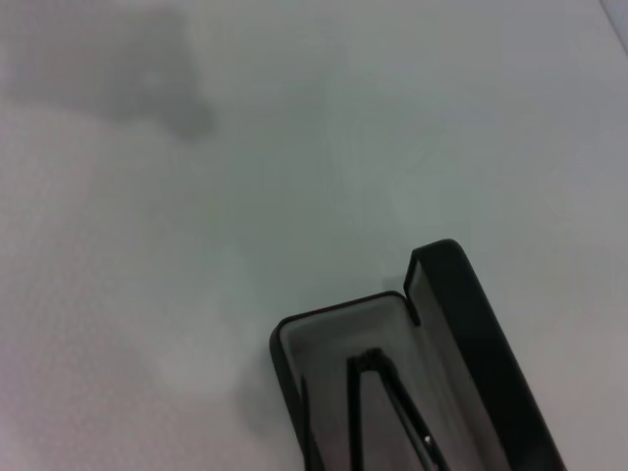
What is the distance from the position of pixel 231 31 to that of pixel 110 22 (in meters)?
0.064

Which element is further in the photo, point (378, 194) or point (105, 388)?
point (378, 194)

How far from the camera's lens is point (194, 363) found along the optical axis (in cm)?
25.4

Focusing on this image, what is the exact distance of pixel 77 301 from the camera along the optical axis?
24.8 cm

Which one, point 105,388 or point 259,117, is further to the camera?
point 259,117

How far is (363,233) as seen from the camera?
30.8 centimetres

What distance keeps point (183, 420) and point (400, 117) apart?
0.682 feet

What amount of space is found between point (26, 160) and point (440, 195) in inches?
8.23

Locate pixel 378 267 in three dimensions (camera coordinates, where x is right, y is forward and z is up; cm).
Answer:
(2.9, 30.0, -1.5)

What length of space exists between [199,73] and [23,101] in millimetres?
87

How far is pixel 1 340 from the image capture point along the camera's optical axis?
23.3 centimetres

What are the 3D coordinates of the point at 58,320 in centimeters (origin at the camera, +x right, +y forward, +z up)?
(-10.6, 24.2, -3.4)

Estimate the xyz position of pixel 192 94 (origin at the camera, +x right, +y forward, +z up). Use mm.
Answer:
(-66, 309, 74)

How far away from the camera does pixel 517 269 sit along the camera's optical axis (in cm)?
33.0

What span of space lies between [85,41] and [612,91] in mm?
341

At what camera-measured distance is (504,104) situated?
379 mm

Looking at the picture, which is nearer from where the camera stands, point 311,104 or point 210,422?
point 210,422

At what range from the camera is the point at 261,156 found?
1.008 ft

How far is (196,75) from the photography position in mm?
316

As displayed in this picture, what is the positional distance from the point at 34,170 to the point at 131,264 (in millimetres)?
60

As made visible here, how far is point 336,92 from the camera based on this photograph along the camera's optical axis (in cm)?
34.4
